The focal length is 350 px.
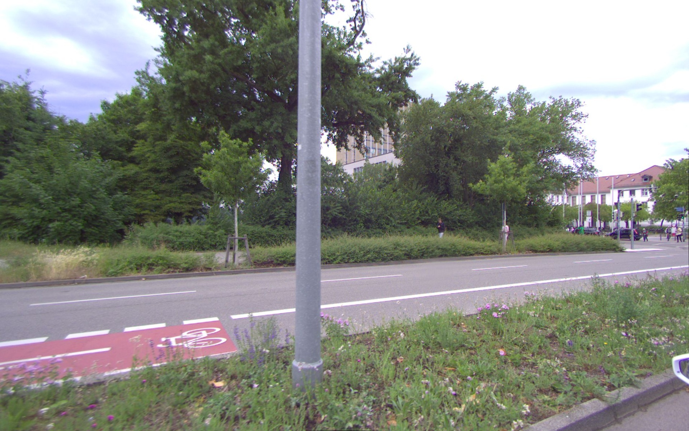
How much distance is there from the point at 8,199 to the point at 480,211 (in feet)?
98.2

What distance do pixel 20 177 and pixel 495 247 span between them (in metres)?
22.5

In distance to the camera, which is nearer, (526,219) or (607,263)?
(607,263)

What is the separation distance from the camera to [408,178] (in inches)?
1140

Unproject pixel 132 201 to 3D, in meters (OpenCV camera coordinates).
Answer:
(-14.52, -1.09, 23.94)

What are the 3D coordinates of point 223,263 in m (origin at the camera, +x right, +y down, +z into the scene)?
(-4.27, 1.49, 12.18)

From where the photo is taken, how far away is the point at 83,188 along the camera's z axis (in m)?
17.9

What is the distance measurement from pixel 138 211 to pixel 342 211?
46.5 feet

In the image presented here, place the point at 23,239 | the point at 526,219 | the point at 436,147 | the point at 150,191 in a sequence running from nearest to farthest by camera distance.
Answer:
the point at 23,239
the point at 150,191
the point at 436,147
the point at 526,219

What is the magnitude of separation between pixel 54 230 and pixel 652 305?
21462 mm

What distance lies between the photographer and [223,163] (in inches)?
466

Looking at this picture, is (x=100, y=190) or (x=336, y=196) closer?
(x=100, y=190)

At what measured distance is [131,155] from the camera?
27120mm

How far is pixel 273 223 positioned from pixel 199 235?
392 centimetres

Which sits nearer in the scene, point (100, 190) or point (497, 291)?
point (497, 291)

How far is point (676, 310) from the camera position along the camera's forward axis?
520cm

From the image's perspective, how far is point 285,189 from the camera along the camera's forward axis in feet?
75.1

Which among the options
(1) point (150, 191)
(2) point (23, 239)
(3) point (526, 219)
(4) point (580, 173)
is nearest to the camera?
(2) point (23, 239)

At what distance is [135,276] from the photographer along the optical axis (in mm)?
10355

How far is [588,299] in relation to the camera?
5.86m

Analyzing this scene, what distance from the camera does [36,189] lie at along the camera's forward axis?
16.0 metres

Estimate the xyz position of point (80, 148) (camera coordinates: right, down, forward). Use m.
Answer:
(-18.21, -4.57, 24.08)

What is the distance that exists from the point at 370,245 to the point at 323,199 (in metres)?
8.00
